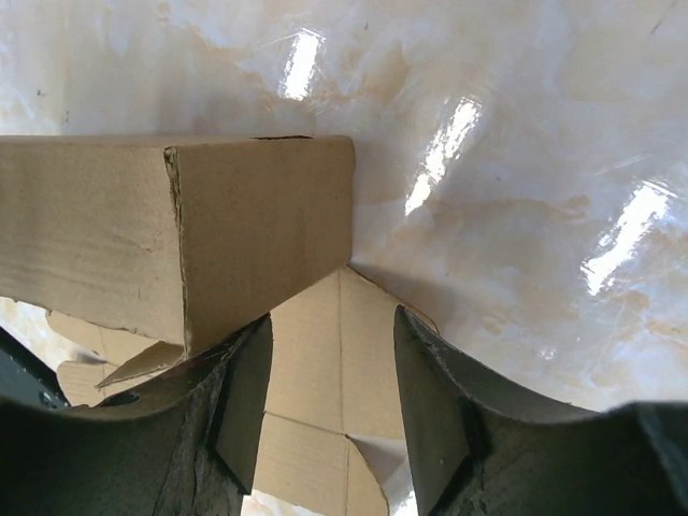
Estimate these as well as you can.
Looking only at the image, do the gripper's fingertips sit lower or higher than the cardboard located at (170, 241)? lower
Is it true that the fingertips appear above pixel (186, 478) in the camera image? yes
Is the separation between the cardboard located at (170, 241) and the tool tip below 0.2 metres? yes
